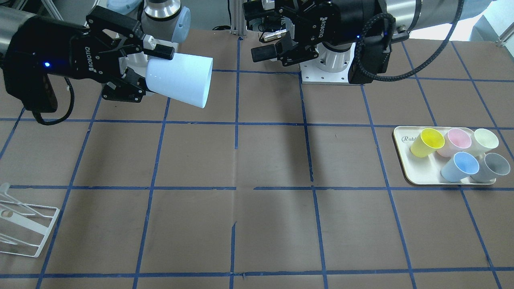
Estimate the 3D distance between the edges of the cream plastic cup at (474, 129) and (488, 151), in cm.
7.9
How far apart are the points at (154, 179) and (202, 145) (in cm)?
18.2
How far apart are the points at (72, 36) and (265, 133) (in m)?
0.654
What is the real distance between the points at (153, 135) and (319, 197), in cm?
57.7
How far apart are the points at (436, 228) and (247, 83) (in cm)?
78.0
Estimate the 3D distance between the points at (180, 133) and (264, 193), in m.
0.351
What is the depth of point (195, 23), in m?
2.270
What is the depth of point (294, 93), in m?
1.046
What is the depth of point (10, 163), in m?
0.858
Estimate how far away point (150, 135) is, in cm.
93.5
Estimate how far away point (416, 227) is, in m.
0.820
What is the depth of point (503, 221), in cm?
83.5
